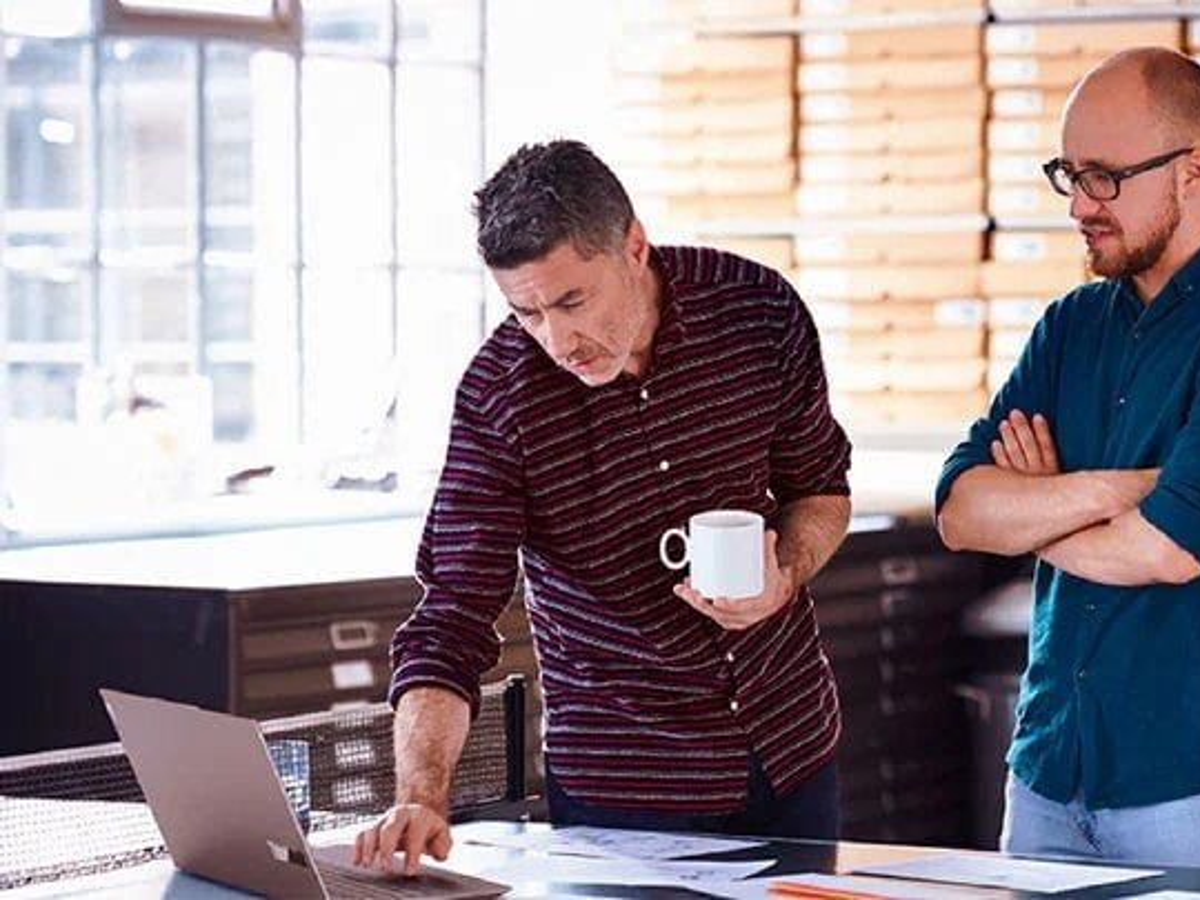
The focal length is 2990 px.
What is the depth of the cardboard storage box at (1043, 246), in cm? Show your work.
Opposite edges: (990, 246), (1083, 245)
Real size ~ 21.8 cm
Size in the image = sqrt((1083 - 990)**2 + (246 - 245)**2) = 93 px
Distance from the camera = focal length * real size / size in the image = 2990 * 21.8 / 93 = 700.9 cm
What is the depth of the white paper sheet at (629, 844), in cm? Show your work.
Opposite edges: (462, 829), (756, 847)
Real size ~ 34.4 cm
Size in the image = sqrt((756 - 462)**2 + (847 - 829)**2) = 295 px
Distance from the camera = focal length * real size / size in the image = 2990 * 34.4 / 295 = 348.7 cm
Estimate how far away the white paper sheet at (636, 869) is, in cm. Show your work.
Opposite edges: (461, 868), (758, 874)
Real size ~ 32.4 cm
Size in the image = sqrt((758 - 461)**2 + (874 - 868)**2) = 297 px
Distance from the camera = focal length * real size / size in the image = 2990 * 32.4 / 297 = 326.2 cm
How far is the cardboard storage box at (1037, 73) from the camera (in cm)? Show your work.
Opposite edges: (988, 63), (1099, 62)
Real size ~ 25.8 cm
Size in the image = sqrt((1099 - 988)**2 + (63 - 62)**2) = 111 px
Distance from the camera = focal length * real size / size in the image = 2990 * 25.8 / 111 = 695.0 cm
